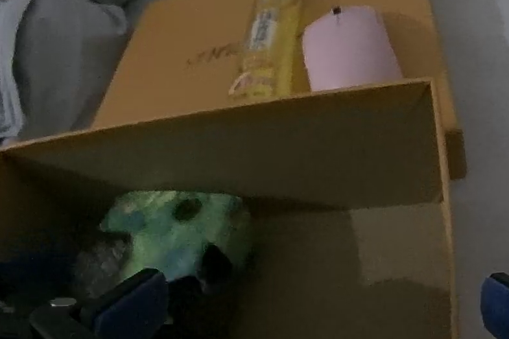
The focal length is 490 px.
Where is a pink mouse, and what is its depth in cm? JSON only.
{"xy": [346, 46], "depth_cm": 29.5}
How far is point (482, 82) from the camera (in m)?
0.350
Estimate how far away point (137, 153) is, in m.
0.266
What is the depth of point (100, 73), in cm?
44.9
